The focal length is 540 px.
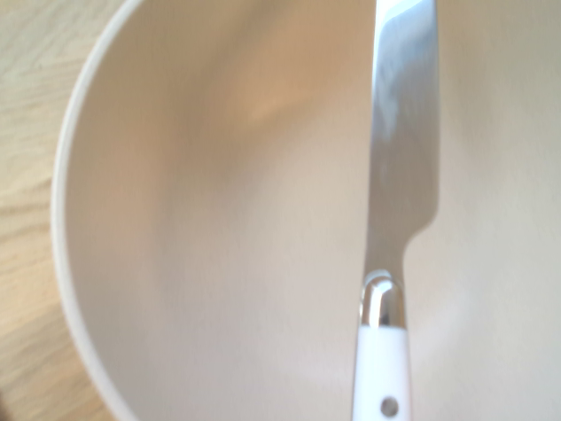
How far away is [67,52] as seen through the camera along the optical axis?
10.86 inches

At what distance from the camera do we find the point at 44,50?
27.5cm

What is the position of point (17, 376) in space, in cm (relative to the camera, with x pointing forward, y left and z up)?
(23.3, 11.3, -7.1)

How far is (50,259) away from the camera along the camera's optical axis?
9.75 inches

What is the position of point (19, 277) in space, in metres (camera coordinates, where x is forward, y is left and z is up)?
(0.243, 0.117, -0.030)

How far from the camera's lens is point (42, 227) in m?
0.25

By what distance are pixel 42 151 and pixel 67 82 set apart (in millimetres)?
38

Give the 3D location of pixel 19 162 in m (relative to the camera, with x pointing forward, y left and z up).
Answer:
(0.259, 0.125, 0.023)

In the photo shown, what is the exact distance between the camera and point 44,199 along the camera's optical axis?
0.26 meters

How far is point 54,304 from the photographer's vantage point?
0.795 feet

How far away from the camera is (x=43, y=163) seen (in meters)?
0.26

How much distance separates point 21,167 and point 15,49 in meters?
0.06

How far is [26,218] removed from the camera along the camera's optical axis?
0.25 m

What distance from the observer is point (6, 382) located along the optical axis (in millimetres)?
232
